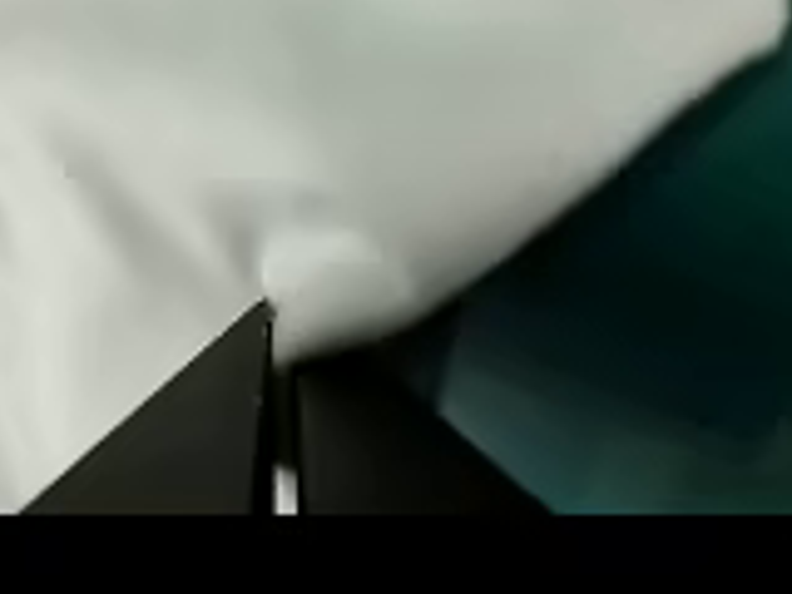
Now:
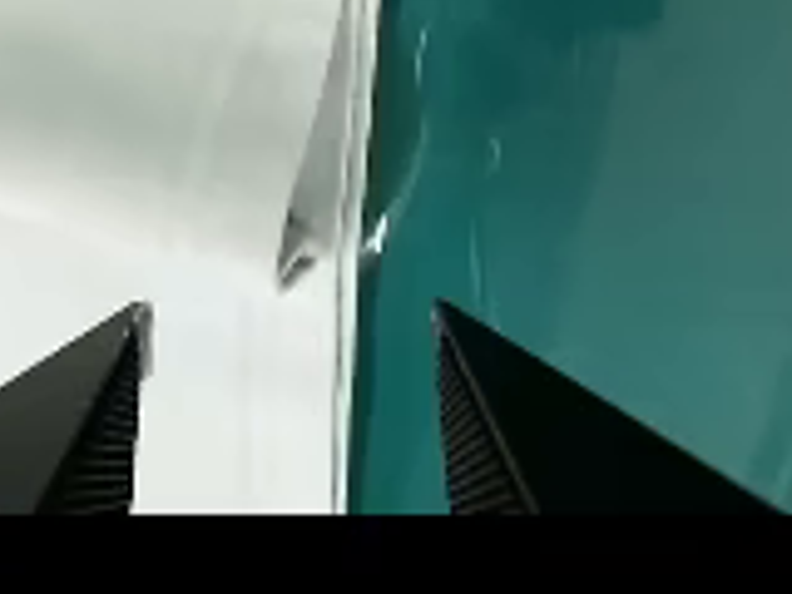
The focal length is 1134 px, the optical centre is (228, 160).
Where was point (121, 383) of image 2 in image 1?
on the gripper
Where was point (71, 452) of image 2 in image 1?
on the gripper
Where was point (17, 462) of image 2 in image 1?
on the gripper
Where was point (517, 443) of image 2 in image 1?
on the gripper
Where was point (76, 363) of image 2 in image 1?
on the gripper
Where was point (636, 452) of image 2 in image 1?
on the gripper
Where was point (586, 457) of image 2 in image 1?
on the gripper
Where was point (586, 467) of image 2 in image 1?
on the gripper
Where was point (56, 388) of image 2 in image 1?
on the gripper
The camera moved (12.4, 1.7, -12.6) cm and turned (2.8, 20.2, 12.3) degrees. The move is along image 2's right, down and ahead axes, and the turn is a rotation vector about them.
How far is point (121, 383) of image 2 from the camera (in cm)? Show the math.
In image 1: it moves with the camera, so can't triangulate
Depth by eye ≈ 14.8 cm
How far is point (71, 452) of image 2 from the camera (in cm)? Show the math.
In image 1: it moves with the camera, so can't triangulate
Depth by eye ≈ 12.7 cm
